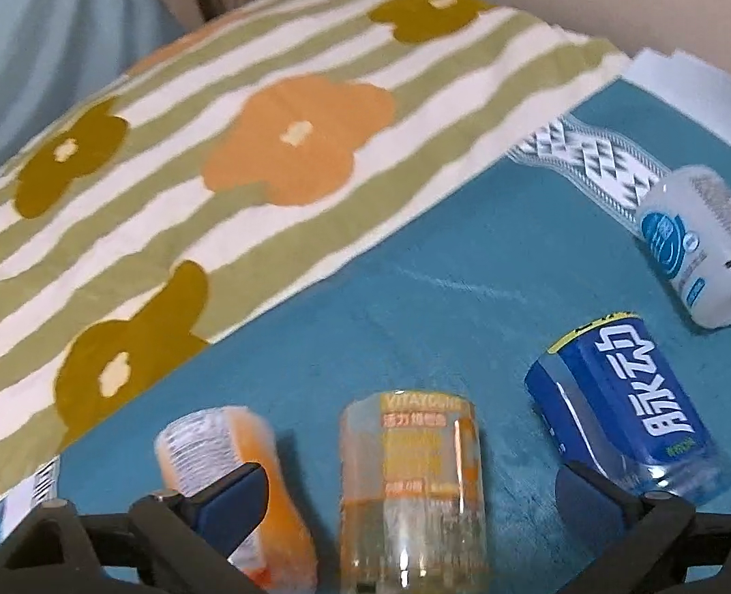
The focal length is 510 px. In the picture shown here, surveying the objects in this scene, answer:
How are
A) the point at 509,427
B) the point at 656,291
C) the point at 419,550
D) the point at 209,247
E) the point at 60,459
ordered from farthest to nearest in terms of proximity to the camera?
the point at 209,247
the point at 60,459
the point at 656,291
the point at 509,427
the point at 419,550

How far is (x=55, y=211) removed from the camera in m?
0.729

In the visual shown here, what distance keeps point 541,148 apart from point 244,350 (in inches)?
10.01

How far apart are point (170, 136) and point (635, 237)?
713 mm

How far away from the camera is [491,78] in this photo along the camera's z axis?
656mm

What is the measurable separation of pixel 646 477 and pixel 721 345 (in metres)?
0.131

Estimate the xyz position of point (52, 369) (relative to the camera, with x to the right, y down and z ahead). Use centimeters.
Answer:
(-40.9, 8.1, 56.7)

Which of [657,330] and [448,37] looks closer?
[657,330]

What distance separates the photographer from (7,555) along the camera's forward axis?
6.7 cm

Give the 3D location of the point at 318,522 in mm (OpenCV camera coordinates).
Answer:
(-24, 108, 227)

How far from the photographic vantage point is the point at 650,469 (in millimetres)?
154

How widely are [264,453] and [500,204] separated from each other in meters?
0.212

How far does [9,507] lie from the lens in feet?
0.885

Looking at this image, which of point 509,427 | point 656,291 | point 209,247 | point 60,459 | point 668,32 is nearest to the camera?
point 509,427

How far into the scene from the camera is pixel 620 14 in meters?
0.746

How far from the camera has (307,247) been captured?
1.893 feet

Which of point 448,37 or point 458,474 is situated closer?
point 458,474

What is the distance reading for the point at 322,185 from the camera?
2.096ft

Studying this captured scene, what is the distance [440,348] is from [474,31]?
679 millimetres

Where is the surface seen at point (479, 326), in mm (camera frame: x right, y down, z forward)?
(62, 15, 270)

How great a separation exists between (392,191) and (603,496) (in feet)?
1.723

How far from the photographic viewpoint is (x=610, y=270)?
0.274m

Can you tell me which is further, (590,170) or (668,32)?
(668,32)
